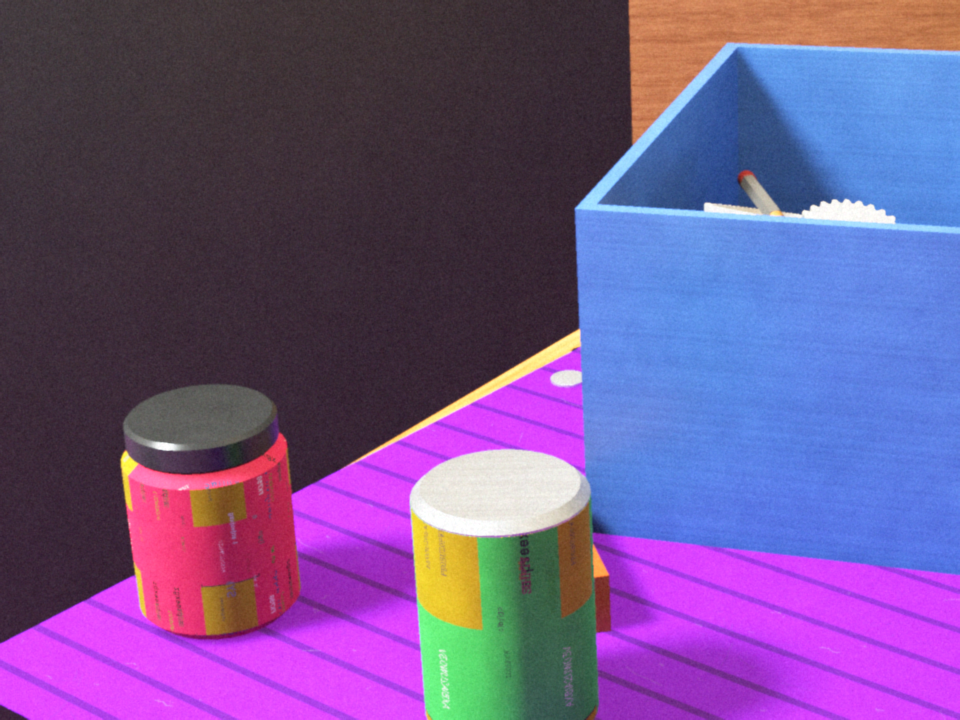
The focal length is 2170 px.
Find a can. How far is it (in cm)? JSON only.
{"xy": [506, 588], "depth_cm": 86.3}
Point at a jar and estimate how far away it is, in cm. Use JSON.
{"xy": [210, 511], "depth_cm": 97.0}
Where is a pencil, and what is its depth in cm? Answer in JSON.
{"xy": [758, 194], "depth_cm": 115.7}
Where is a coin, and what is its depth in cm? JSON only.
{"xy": [567, 378], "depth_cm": 125.3}
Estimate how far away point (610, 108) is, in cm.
177.7
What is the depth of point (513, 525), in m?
0.86
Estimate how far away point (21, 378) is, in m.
1.31
